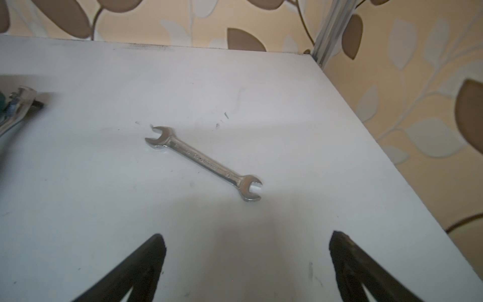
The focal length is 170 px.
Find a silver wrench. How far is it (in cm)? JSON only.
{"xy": [203, 161], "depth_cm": 18.9}
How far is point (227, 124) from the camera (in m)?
0.23
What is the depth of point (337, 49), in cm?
38.0
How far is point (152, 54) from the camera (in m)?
0.33
